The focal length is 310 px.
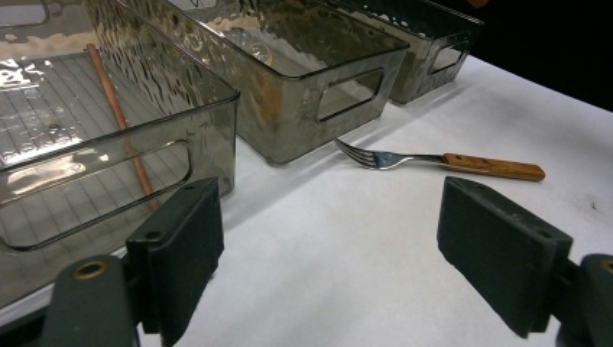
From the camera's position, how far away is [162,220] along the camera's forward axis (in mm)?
72

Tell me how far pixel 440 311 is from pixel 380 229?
6.2 centimetres

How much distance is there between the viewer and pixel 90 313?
5.1 centimetres

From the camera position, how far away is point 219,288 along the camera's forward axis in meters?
0.17

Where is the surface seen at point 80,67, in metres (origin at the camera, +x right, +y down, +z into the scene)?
(-0.220, -0.104, 0.303)

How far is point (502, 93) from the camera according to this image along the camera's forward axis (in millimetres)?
432

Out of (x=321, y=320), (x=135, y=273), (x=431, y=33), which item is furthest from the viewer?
(x=431, y=33)

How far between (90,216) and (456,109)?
0.38 m

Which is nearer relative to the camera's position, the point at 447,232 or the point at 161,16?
the point at 447,232

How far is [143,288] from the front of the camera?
65 millimetres

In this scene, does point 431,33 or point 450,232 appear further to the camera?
point 431,33

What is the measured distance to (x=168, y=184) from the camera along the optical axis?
17.3cm

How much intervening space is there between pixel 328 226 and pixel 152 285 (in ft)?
0.51

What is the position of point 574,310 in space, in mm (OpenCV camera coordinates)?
(51, 26, 59)

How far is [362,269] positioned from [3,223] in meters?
0.17

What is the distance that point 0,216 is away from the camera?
0.392ft

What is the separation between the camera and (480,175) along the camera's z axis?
0.28 metres
